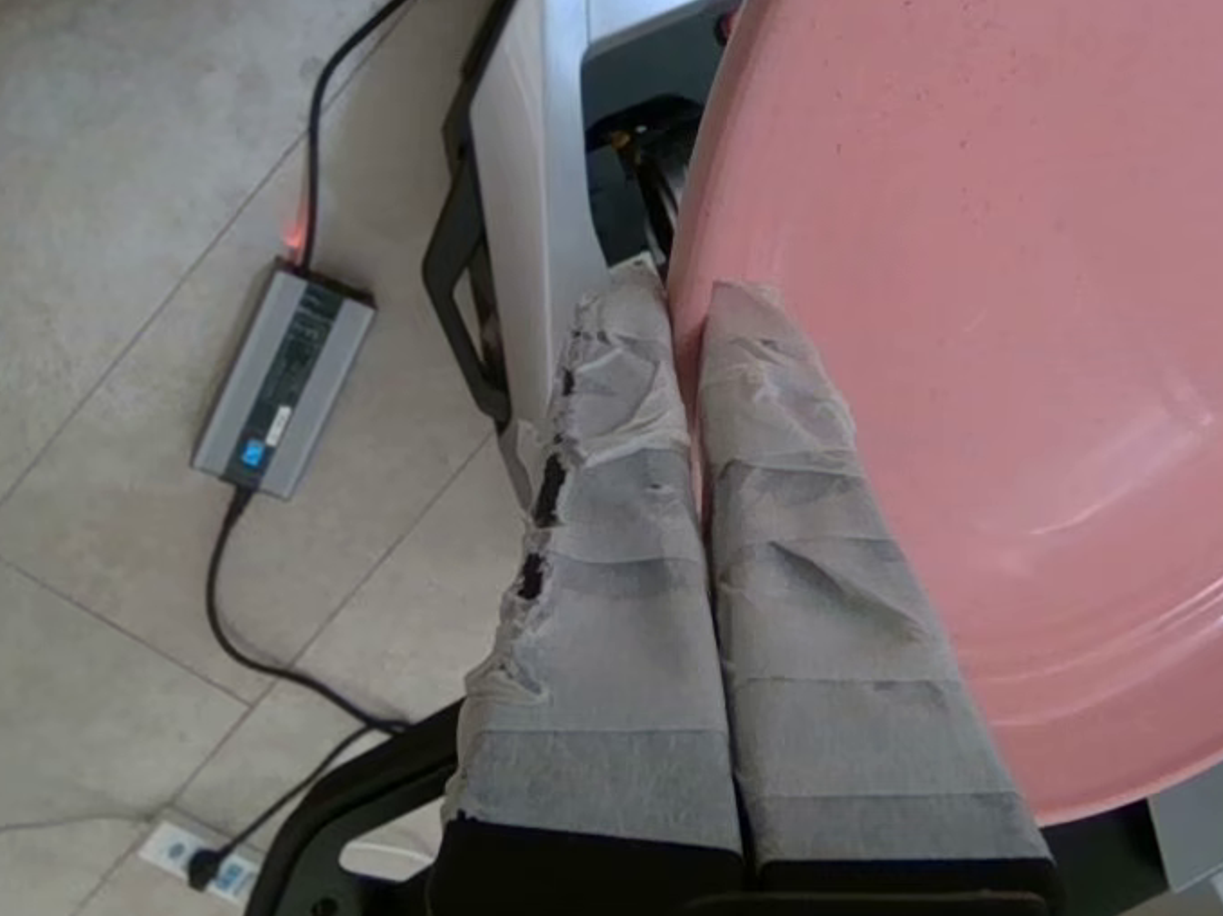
What is the maximum extent of the small grey box at (258, 440)?
Roughly 213 mm
Before I do anything, I need to know how wide the small grey box at (258, 440) is.
Roughly 98 mm
Estimate the distance from the camera to the small grey box at (258, 440).
Roughly 1099 mm
